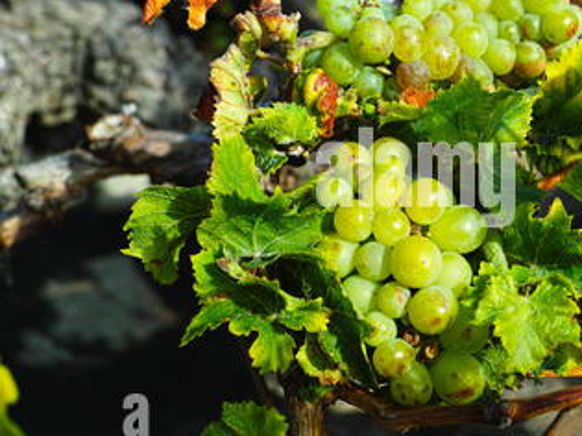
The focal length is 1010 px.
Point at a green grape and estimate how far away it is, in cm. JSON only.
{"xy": [459, 230], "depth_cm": 27.8}
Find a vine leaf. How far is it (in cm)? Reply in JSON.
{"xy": [571, 108], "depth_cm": 30.6}
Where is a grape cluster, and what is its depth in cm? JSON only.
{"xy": [444, 34], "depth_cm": 30.1}
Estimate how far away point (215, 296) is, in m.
0.272
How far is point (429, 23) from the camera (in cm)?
30.5
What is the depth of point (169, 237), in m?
0.288
